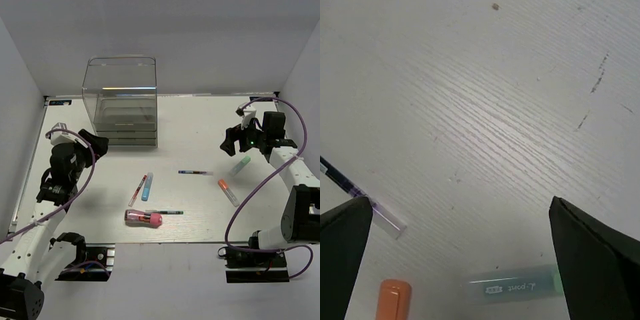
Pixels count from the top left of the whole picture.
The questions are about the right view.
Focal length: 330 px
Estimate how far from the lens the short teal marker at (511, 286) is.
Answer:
About 26.7 centimeters.
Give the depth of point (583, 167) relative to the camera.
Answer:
About 27.4 centimeters.
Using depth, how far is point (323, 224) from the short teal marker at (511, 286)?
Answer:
About 19.4 centimeters.
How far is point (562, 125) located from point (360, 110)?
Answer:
About 17.6 centimeters.
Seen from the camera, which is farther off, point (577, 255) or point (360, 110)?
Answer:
Point (360, 110).
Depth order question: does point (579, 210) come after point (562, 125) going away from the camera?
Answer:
No.
